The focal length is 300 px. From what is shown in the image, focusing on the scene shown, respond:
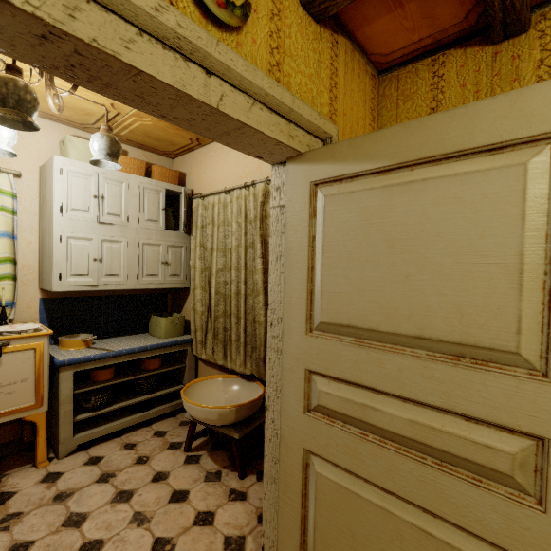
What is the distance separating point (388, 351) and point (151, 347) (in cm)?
248

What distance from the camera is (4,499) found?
2020 mm

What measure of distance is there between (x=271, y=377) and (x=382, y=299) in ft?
2.42

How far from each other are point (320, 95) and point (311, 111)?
261mm

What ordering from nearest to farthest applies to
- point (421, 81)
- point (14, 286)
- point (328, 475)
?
point (328, 475)
point (421, 81)
point (14, 286)

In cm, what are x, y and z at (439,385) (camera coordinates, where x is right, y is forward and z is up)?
(55, 102, -37)

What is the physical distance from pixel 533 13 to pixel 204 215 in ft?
8.91

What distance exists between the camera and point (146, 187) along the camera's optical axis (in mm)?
3056

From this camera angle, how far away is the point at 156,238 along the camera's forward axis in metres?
3.15

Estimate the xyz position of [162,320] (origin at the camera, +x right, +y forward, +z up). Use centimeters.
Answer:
(-120, 322, -47)

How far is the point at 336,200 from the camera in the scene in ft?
4.20

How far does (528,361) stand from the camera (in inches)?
34.4

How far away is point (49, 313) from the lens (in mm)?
2877

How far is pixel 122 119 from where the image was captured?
2785 millimetres

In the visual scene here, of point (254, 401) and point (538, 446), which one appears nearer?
point (538, 446)

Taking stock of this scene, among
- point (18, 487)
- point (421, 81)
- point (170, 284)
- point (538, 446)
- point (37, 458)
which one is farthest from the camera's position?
point (170, 284)

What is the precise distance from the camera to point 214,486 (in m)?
2.19

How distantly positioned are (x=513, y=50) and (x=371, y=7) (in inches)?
30.3

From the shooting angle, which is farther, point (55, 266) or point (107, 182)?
point (107, 182)

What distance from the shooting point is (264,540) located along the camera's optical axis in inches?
62.8

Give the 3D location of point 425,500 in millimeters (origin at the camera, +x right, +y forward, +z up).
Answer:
(517, 1045, -776)

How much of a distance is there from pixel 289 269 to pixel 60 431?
243 cm

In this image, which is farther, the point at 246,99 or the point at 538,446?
the point at 246,99
